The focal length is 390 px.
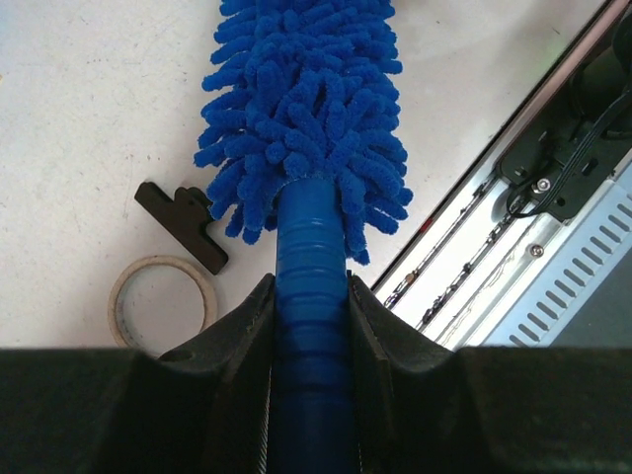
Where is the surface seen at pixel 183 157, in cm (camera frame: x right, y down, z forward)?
(-11.6, -6.9, 33.7)

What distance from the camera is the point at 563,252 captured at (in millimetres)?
301

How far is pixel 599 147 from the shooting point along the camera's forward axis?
294mm

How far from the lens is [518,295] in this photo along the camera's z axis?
0.303 m

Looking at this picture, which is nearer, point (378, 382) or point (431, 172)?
point (378, 382)

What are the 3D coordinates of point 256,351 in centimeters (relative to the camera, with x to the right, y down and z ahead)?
(-1.3, 2.5, 8.4)

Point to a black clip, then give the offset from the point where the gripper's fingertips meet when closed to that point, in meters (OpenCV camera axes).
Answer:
(184, 225), offset (-0.108, -0.027, 0.172)

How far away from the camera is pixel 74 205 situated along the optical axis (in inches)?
13.55

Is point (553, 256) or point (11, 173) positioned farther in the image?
point (11, 173)

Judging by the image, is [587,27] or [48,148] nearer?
[587,27]

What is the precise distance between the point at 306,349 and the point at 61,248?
32.3 cm

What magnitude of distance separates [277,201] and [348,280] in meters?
0.044

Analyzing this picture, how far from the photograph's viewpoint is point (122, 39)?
35.0cm

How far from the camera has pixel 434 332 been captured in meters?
0.308

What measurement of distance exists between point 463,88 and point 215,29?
0.726 feet

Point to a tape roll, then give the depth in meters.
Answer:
(162, 300), 0.331 meters

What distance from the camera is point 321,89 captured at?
0.520 feet

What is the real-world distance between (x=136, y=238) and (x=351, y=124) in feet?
0.826

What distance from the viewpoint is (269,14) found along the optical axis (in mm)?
179
